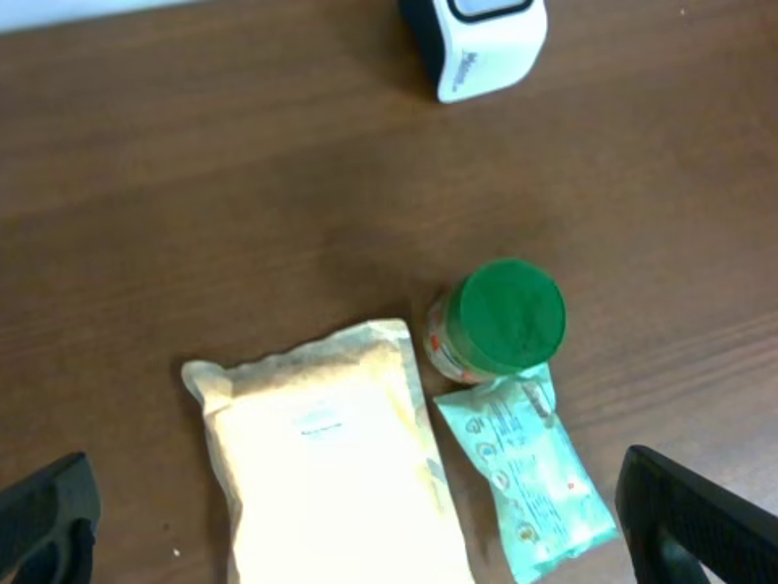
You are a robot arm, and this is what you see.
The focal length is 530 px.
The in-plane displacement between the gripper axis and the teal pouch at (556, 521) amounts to 121mm right and 195mm down.
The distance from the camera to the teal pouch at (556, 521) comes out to 321mm.
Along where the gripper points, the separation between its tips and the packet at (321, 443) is 180mm.
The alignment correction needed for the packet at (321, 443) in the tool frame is 24mm left and 154mm down.
